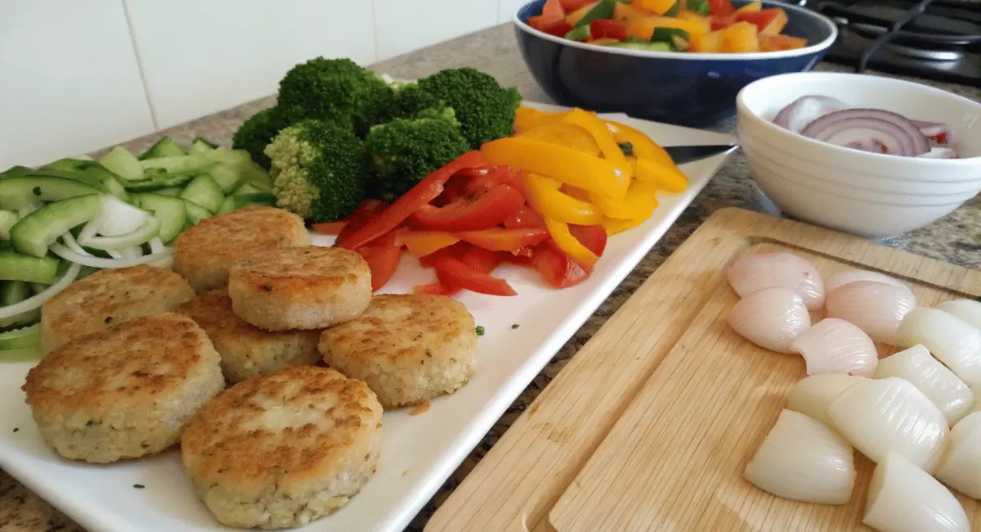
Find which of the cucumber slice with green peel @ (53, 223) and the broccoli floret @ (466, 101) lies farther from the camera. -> broccoli floret
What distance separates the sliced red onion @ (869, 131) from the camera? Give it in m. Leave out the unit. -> 0.423
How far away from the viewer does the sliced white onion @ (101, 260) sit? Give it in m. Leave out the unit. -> 0.377
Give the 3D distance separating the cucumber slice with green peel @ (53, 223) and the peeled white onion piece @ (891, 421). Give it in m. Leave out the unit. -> 0.323
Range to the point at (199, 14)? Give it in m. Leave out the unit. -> 0.560
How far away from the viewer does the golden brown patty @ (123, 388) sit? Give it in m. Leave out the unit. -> 0.288
